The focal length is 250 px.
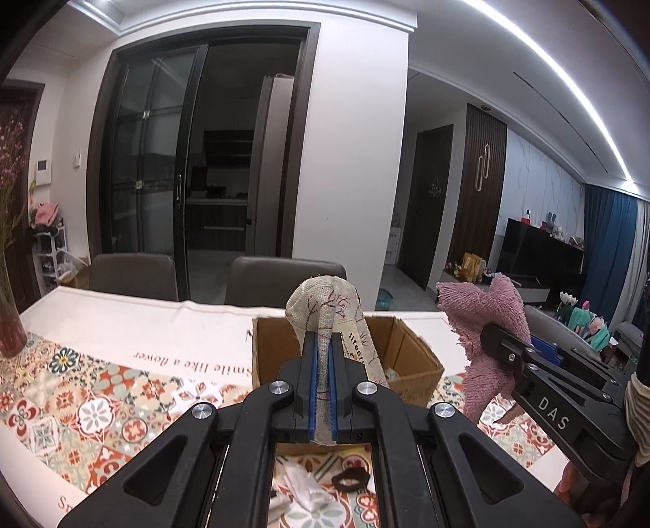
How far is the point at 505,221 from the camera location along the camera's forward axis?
7.879 feet

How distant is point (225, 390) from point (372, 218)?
1311mm

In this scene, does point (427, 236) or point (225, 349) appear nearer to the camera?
point (225, 349)

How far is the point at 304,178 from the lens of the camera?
4.383 feet

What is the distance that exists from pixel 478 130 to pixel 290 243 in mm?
2412

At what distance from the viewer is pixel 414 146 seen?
3207 millimetres

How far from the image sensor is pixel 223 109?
271.9cm

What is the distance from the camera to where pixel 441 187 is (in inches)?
104.01

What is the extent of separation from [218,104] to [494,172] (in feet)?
12.019

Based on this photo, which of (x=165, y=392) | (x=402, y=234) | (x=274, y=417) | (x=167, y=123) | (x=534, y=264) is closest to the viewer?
(x=274, y=417)

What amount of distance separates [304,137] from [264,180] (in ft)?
1.339

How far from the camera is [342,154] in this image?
1311 mm

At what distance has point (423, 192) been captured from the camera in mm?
3094

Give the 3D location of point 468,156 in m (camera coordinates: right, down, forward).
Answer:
(1.544, -1.272, 2.092)

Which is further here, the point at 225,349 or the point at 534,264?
the point at 534,264

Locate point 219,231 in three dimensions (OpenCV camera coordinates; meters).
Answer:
(-1.407, -0.620, 3.202)

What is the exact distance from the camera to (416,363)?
337 millimetres

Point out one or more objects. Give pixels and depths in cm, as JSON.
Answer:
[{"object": "worktop", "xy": [134, 329], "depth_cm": 47.8}]
